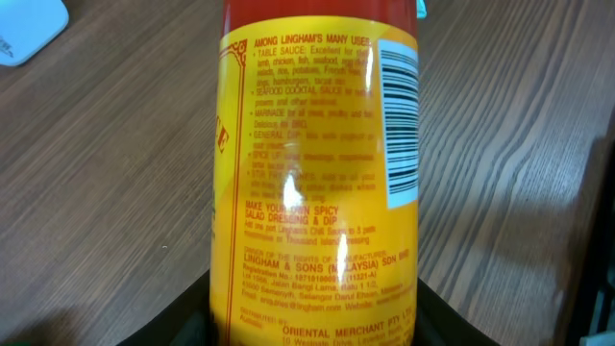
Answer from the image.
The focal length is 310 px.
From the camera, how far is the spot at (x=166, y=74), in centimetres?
32.7 centimetres.
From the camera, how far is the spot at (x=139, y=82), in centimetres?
32.1 centimetres.
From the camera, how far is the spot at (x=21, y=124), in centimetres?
29.3 centimetres.
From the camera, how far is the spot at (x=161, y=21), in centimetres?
35.0 centimetres.
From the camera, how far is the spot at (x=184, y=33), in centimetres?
34.7 centimetres.
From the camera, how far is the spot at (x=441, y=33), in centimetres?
38.6 centimetres.
